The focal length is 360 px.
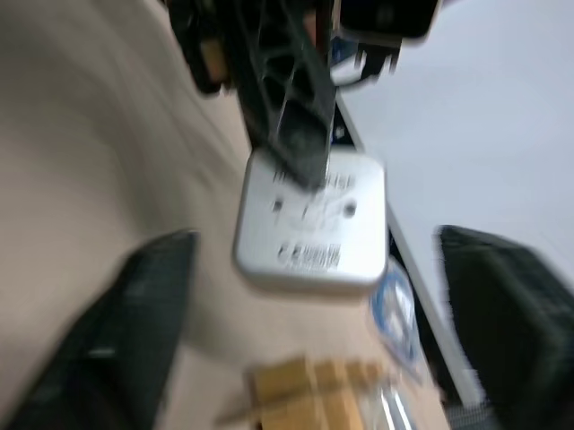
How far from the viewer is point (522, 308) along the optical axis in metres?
0.06

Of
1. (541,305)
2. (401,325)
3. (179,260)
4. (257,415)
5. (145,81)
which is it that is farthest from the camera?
(401,325)

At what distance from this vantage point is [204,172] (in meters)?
0.25

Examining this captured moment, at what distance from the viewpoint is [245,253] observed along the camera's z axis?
97mm

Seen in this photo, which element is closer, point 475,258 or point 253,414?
point 475,258

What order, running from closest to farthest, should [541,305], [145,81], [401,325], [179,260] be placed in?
[541,305]
[179,260]
[145,81]
[401,325]

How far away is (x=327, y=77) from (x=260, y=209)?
0.145 feet

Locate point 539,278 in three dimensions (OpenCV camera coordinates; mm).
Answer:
(48, 12, 65)

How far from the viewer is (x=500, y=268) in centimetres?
6.9

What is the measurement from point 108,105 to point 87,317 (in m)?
0.16

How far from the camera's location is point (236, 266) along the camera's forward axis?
9.7cm

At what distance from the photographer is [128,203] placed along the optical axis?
6.49 inches

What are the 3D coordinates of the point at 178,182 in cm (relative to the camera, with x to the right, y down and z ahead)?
(-6.2, -1.9, 21.0)

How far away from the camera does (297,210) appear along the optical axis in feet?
0.33

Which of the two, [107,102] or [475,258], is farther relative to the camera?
[107,102]

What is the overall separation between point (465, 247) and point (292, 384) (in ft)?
0.39

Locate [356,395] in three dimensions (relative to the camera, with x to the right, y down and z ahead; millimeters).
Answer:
(40, 99, 191)

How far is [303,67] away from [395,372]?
421 mm

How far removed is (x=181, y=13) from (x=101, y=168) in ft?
0.26

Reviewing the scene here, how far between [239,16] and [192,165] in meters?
0.14

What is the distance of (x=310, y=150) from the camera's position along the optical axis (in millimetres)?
103

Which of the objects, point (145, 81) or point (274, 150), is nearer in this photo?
point (274, 150)

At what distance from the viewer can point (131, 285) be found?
0.07 m
